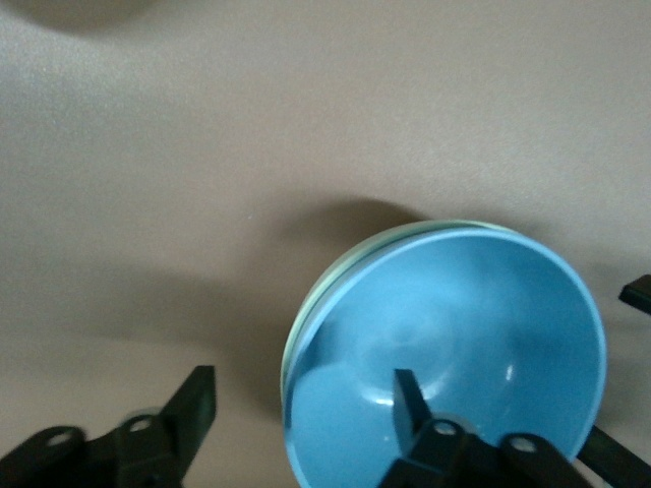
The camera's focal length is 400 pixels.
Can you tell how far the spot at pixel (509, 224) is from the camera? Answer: That's 0.210 m.
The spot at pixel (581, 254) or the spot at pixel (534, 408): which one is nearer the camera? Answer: Pretty sure it's the spot at pixel (534, 408).
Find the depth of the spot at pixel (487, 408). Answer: Estimated at 0.191 m.
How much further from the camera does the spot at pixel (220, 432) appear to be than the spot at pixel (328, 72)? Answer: Just about 0.038 m.
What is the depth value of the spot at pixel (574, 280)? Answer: 0.149 m or so.
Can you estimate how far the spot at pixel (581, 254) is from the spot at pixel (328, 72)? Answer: It comes to 0.170 m.
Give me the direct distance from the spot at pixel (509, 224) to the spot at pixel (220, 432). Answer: Roughly 0.195 m in a straight line.
